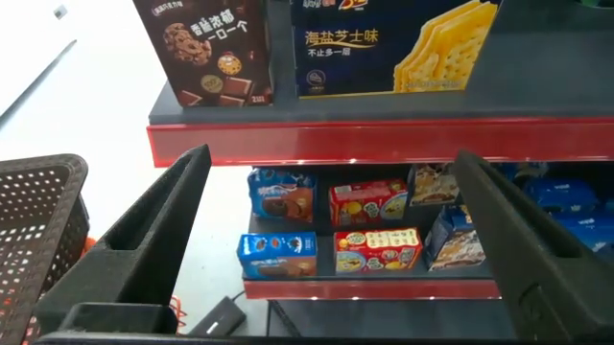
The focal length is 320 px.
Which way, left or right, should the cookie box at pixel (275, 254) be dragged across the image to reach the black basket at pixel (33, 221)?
left

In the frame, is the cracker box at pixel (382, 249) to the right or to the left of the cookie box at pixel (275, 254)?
right

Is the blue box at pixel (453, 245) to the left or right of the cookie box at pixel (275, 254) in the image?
right

